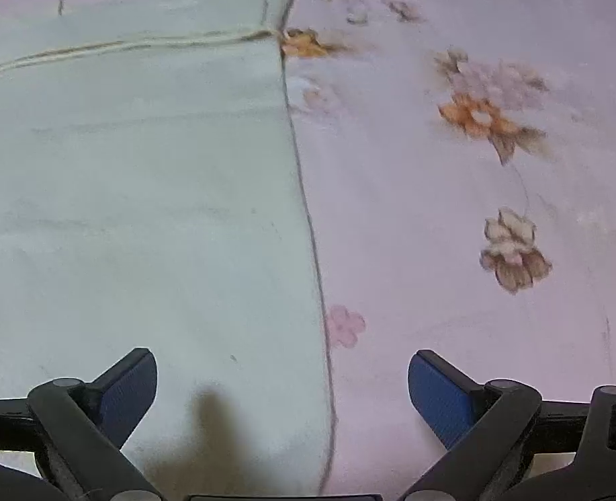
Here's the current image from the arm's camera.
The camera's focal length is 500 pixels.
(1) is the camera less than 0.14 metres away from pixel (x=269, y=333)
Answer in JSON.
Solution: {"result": false}
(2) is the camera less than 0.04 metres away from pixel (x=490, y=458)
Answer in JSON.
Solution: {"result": false}
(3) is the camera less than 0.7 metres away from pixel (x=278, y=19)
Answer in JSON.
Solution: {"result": true}
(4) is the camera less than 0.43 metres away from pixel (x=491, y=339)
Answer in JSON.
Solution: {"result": true}
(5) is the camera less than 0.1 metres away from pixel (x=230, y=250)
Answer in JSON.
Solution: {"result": false}
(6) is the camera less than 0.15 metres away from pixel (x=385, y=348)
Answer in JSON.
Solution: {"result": false}
